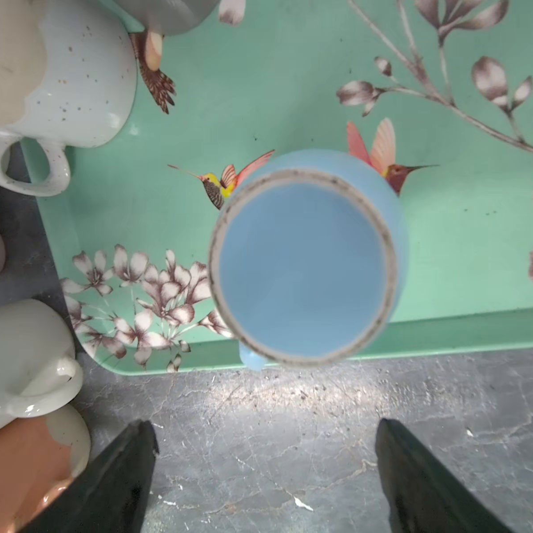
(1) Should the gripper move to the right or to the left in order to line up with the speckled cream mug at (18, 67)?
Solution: left
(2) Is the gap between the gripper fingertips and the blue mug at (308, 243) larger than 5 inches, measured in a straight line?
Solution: no
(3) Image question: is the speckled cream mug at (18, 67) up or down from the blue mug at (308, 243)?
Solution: up
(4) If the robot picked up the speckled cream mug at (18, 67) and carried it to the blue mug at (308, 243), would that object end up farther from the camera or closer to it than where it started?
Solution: closer
